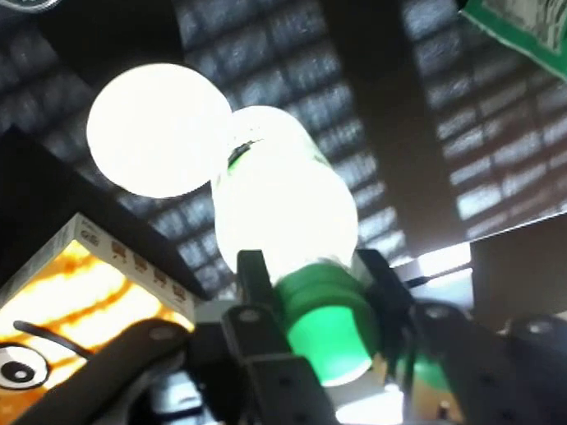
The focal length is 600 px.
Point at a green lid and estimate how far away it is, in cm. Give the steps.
Position in the image: (329, 319)
Edges: (305, 267), (353, 378)
Size in the image = sqrt((353 - 305)**2 + (378 - 267)**2) = 121 px
Real size ~ 3.0 cm
Distance = focal length * real size / size in the image = 600 * 3.0 / 121 = 14.9 cm
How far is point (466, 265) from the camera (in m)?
1.139
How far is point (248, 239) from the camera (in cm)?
19.2
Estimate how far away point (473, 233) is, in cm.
67.0
